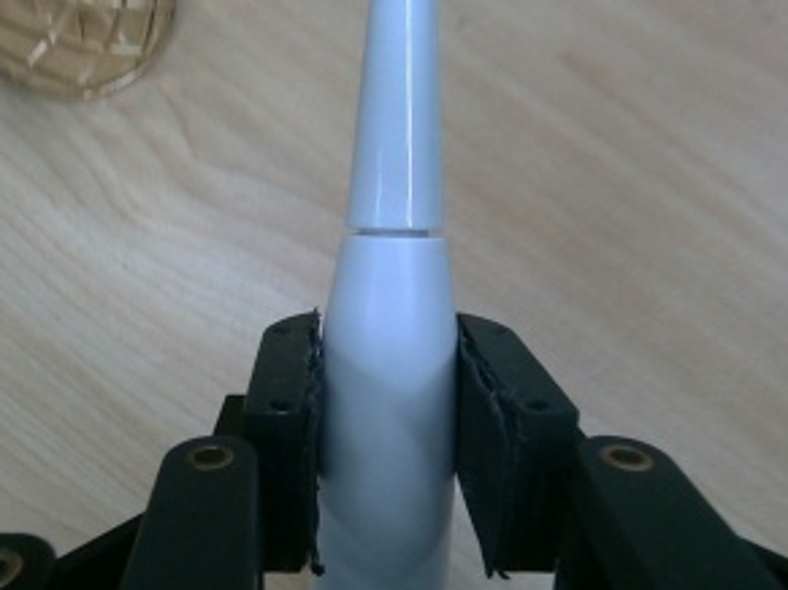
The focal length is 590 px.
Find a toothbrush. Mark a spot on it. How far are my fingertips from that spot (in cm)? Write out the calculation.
Where the fingertips would meet: at (381, 358), depth ≈ 11.2 cm
Toothbrush: at (388, 323), depth ≈ 8.6 cm
Forward = object depth − fingertip depth = 8.6 − 11.2 = -2.6 cm
Right of the fingertips ≈ -0.1 cm
Down from the fingertips ≈ -0.7 cm
Straight-line distance = √(forward² + right² + down²) = √((-2.6)² + (-0.1)² + (-0.7)²) = 2.7 cm
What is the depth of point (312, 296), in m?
0.18
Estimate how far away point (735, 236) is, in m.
0.18
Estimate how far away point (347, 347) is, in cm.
8.8
